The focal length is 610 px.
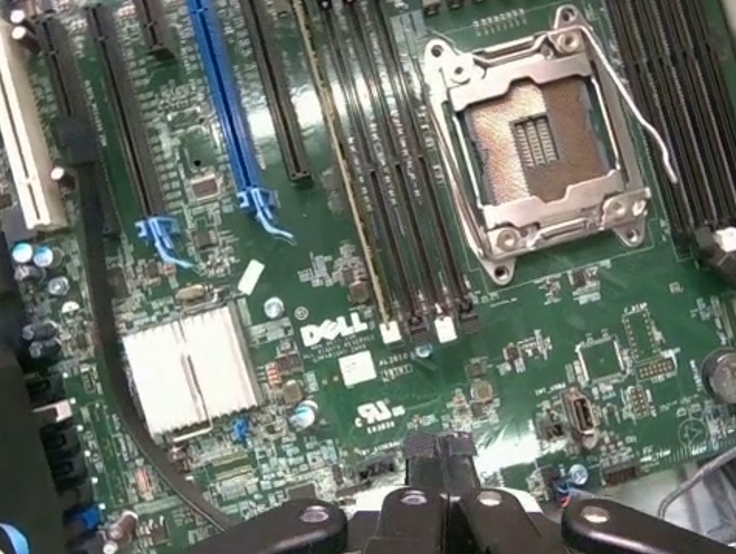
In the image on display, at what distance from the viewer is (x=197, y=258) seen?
0.253 m

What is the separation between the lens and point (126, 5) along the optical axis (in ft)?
0.836

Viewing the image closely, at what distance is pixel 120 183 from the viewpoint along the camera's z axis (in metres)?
0.255

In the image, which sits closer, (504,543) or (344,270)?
(504,543)

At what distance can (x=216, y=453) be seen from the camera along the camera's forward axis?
252mm

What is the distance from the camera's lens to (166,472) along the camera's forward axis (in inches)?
9.80

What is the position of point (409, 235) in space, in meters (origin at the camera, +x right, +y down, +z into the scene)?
(0.017, -0.017, 0.243)

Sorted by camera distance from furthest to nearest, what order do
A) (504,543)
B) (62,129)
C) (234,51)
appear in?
(234,51) > (62,129) > (504,543)

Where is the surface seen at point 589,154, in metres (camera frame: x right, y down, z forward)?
(0.090, -0.050, 0.242)

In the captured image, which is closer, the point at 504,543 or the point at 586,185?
the point at 504,543

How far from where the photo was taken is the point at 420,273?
0.244 meters

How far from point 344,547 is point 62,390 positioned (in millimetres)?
198

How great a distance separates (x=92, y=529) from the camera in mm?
251

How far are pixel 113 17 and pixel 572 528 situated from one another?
10.07 inches

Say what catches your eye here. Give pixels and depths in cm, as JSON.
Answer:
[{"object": "empty processor socket", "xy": [539, 135], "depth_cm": 24.4}, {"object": "green motherboard", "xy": [377, 353], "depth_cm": 24.9}]

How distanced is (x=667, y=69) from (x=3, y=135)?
264mm

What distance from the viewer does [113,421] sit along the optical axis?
255mm

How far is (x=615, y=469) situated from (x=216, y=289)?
7.00 inches
